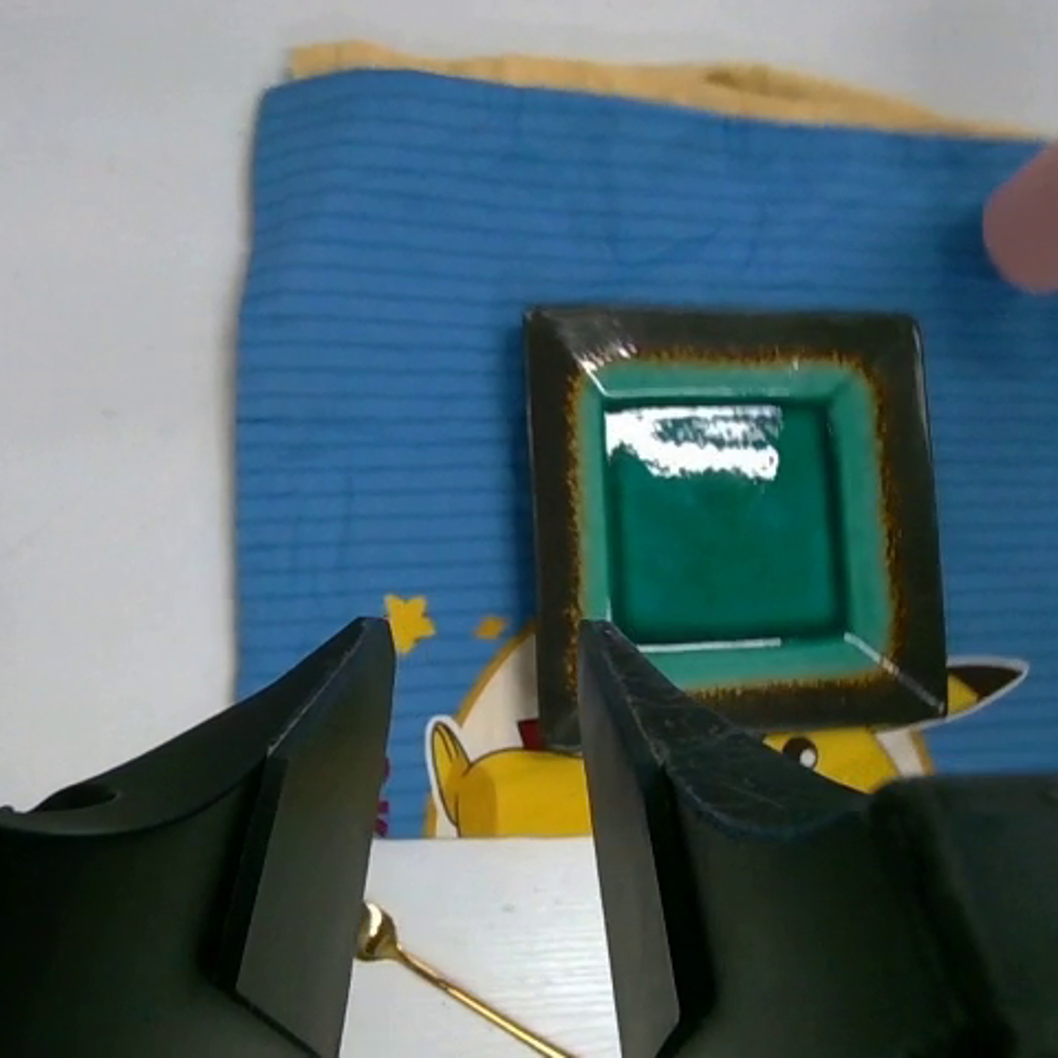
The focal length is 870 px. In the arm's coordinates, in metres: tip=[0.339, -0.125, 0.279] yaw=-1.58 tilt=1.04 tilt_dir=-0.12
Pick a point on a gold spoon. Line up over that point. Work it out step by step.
Gold spoon: at (378, 942)
Where the gripper would land: (401, 653)
Error right in the image ≈ -0.009 m
Error up in the image ≈ -0.129 m
Image right, in the arm's axes = (cos(yaw), sin(yaw)) = (cos(-1.58), sin(-1.58)) = (-0.009, -1.000)
Image up, in the arm's axes = (-sin(yaw), cos(yaw)) = (1.000, -0.009)
Move = error right * image right + error up * image up = -0.009 * (-0.009, -1.000) + (-0.129) * (1.000, -0.009) = (-0.129, 0.010) m
New position = tip + move = (0.339, -0.125) + (-0.129, 0.010) = (0.210, -0.115) m
Distance to move = sqrt((-0.129)^2 + 0.010^2) = 0.129 m
Lined up before the move (within 0.02 m)? 0.129 >= 0.02, so no
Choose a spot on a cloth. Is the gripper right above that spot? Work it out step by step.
Cloth: at (430, 203)
Where the gripper would land: (401, 653)
Error right in the image ≈ 0.011 m
Error up in the image ≈ 0.211 m
Image right, in the arm's axes = (cos(yaw), sin(yaw)) = (cos(-1.58), sin(-1.58)) = (-0.009, -1.000)
Image up, in the arm's axes = (-sin(yaw), cos(yaw)) = (1.000, -0.009)
Move = error right * image right + error up * image up = 0.011 * (-0.009, -1.000) + 0.211 * (1.000, -0.009) = (0.211, -0.013) m
New position = tip + move = (0.339, -0.125) + (0.211, -0.013) = (0.550, -0.138) m
Distance to move = sqrt(0.211^2 + (-0.013)^2) = 0.211 m
Lined up (within 0.02 m)? 0.211 >= 0.02, so no
